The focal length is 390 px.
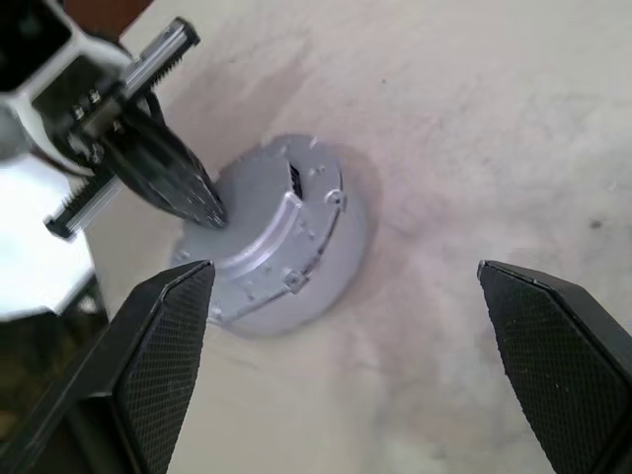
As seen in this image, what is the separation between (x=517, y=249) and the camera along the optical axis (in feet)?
0.47

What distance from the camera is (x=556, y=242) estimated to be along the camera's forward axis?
0.452 feet

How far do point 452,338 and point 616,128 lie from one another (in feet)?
0.32

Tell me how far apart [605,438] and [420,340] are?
8.5cm

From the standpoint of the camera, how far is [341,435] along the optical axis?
0.14m

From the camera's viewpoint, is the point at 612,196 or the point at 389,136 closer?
the point at 612,196

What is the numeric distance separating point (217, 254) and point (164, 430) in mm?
100

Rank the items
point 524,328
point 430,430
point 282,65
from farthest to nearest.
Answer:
1. point 282,65
2. point 430,430
3. point 524,328

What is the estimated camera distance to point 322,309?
0.547 feet

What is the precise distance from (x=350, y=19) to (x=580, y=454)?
28.1cm

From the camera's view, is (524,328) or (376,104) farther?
(376,104)

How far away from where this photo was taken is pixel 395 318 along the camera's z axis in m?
0.15

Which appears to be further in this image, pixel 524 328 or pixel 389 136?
pixel 389 136

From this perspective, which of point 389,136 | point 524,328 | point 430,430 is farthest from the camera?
point 389,136

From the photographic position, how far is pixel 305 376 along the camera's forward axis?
0.16 meters

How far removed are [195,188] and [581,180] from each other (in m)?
0.15

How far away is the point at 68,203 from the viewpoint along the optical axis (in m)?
0.18

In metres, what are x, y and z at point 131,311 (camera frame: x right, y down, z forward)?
(-0.032, 0.013, 0.069)

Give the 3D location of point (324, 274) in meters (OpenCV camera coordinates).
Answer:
(0.004, 0.014, 0.157)

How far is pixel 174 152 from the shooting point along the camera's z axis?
0.17 meters

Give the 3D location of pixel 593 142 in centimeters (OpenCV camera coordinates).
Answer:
(10.5, -3.6, 14.5)

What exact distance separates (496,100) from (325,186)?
0.298ft

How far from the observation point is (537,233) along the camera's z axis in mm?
142
